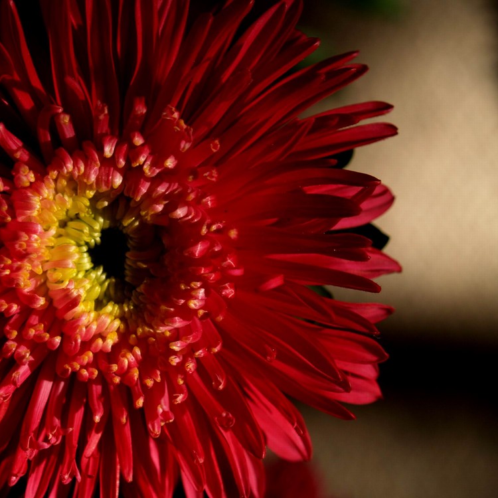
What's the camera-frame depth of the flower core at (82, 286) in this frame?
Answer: 131mm.
